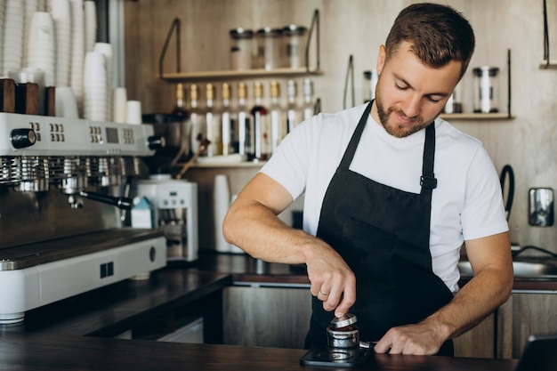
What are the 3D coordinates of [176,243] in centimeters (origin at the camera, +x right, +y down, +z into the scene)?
(-47, 26, 317)

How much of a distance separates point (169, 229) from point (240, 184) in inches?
27.4

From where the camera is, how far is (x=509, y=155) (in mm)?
3441

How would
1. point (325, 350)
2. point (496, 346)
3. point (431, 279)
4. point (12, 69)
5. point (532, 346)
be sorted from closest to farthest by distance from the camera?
point (532, 346) → point (325, 350) → point (431, 279) → point (12, 69) → point (496, 346)

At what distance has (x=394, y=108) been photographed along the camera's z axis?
73.1 inches

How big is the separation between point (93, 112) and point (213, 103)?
1.19 m

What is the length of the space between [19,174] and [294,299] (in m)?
1.28

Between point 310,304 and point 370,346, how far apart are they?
1339 millimetres

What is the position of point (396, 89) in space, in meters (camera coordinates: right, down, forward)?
(0.31, -0.25, 1.83)

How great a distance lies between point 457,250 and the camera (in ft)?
6.56

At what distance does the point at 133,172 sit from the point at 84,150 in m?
0.40

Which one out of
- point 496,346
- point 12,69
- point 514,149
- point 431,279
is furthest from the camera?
point 514,149

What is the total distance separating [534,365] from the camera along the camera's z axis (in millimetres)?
1182

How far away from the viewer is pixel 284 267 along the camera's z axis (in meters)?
3.13

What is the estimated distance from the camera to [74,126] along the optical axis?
94.5 inches

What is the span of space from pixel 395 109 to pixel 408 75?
11 cm

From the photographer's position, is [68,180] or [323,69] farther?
[323,69]

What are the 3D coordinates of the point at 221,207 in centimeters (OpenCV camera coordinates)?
(-30, 12, 363)

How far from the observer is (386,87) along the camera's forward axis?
1.85 meters

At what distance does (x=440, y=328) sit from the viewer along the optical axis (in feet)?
5.56

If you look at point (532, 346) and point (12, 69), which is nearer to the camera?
point (532, 346)

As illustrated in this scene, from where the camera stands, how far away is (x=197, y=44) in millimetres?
3828
